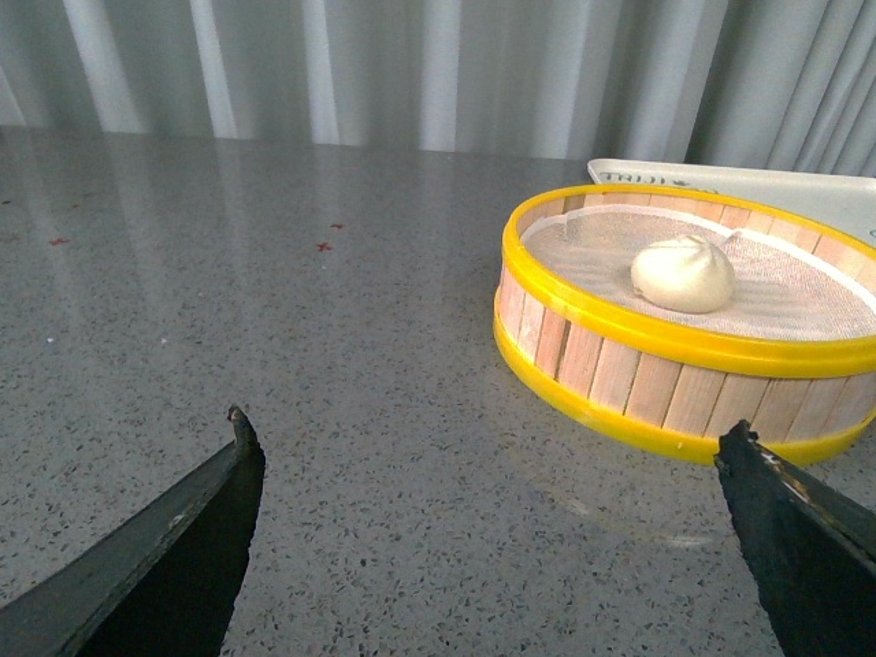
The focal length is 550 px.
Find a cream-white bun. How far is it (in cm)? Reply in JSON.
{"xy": [682, 274], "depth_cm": 30.8}
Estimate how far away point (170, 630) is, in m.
0.071
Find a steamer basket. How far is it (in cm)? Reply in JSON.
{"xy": [661, 386], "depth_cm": 24.2}
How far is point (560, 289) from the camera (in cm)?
25.9
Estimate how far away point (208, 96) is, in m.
0.710
